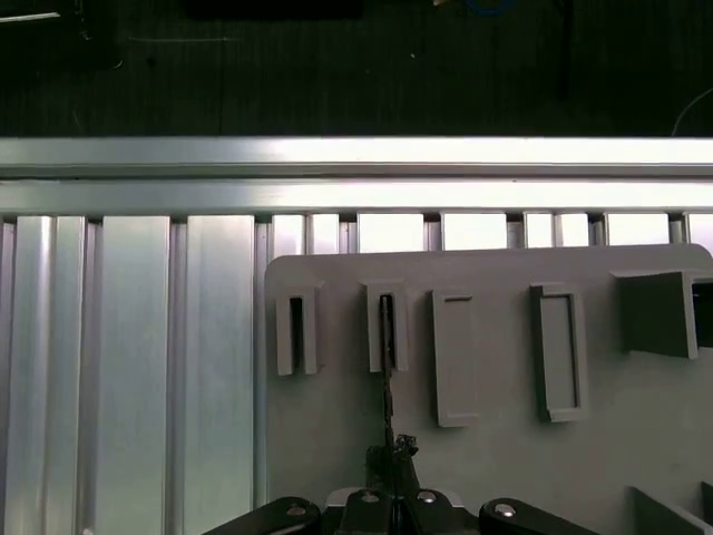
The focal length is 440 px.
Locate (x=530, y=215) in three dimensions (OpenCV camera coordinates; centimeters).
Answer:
(8.4, -2.8, 21.0)

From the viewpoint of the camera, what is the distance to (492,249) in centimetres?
20.1

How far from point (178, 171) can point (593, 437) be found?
8.90 inches

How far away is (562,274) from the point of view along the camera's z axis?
201mm

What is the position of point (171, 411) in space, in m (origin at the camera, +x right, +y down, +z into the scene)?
(-0.083, 0.063, 0.199)

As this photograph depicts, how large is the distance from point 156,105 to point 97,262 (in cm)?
96.5

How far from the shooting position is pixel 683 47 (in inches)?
42.30

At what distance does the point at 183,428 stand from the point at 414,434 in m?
0.104

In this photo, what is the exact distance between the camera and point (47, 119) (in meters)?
1.015

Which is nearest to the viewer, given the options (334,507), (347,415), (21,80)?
(334,507)

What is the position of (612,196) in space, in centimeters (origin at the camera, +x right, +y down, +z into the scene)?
(12.4, -3.7, 21.1)

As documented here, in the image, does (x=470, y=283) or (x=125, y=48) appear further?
(x=125, y=48)

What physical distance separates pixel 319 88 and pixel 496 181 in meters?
0.920

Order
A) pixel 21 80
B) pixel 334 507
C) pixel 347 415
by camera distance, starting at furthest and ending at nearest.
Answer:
pixel 21 80 > pixel 347 415 > pixel 334 507

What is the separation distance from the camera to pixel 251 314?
0.665ft

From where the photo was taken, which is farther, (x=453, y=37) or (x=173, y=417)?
(x=453, y=37)

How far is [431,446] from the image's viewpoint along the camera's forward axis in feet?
0.640

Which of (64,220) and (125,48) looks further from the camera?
(125,48)

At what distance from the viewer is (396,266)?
19.9 cm

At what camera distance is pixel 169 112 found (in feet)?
3.341

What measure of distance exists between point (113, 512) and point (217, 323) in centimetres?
9.6

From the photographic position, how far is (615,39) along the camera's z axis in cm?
106.9

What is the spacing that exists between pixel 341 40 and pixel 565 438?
1.060m
